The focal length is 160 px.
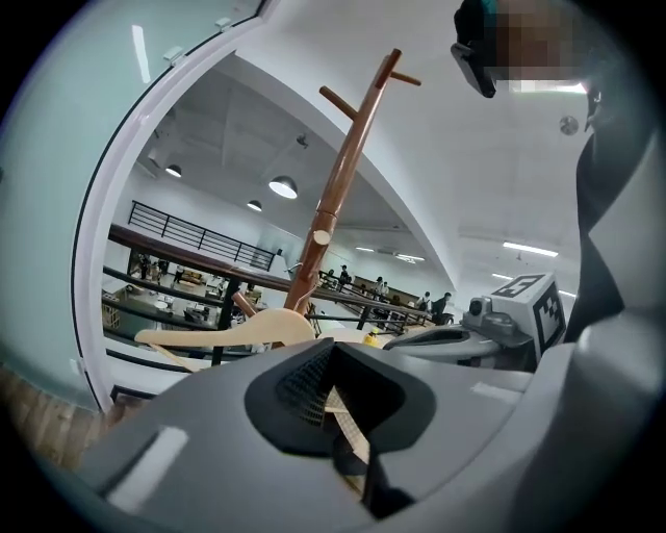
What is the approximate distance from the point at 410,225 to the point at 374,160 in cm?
125.7

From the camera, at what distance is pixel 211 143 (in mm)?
3233

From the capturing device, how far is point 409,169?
67.95 inches

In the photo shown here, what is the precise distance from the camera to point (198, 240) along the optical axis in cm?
492.1

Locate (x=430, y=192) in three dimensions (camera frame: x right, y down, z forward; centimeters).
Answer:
(158.8, -121.3, 222.2)

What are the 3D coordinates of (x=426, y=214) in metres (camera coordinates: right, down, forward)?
(1.456, -0.800, 2.218)

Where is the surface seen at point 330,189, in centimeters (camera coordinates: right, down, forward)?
(-0.5, -11.2, 21.9)

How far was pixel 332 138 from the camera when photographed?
3.597ft

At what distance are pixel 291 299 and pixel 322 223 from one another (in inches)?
4.59

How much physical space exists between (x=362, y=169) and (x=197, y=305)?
7837 mm

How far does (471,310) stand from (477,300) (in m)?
0.01

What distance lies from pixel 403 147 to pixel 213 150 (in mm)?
5512

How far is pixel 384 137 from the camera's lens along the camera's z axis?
1.33 m

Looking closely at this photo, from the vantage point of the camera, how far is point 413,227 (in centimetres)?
220.8

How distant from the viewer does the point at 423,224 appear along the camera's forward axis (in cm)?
215.2

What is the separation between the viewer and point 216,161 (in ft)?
13.54

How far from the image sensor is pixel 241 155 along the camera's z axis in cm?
372.7

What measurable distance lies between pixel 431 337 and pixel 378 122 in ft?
6.31
